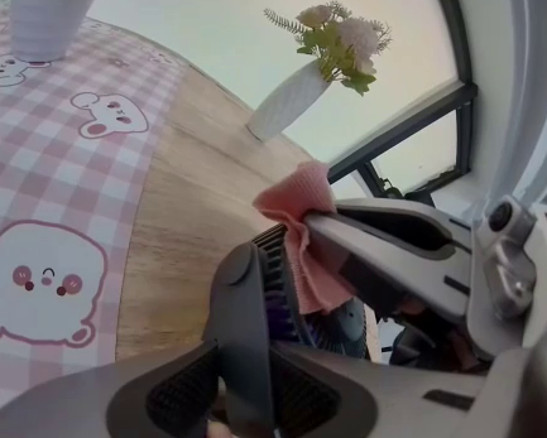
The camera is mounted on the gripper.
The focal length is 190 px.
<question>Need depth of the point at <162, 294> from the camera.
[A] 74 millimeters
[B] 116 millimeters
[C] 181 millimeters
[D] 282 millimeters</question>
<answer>B</answer>
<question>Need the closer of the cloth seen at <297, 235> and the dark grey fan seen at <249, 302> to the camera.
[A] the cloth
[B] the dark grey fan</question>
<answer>B</answer>
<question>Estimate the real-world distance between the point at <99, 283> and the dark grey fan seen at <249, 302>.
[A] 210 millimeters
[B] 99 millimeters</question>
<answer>B</answer>
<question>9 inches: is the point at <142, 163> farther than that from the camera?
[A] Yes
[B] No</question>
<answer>B</answer>
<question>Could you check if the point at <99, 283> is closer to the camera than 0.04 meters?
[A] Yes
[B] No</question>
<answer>B</answer>
